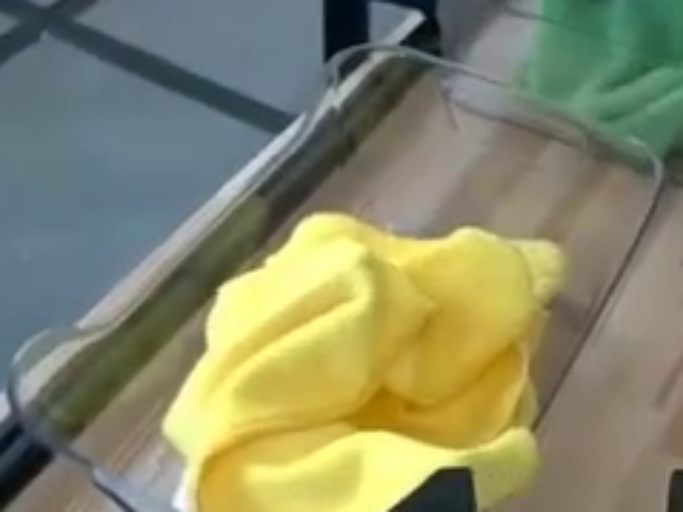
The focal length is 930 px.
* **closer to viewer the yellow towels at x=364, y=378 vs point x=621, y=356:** The yellow towels at x=364, y=378.
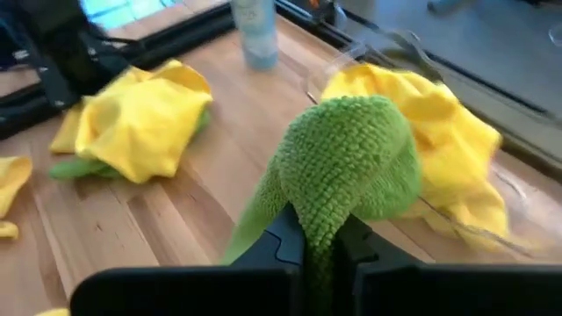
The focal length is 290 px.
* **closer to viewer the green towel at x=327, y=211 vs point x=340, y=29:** The green towel at x=327, y=211.
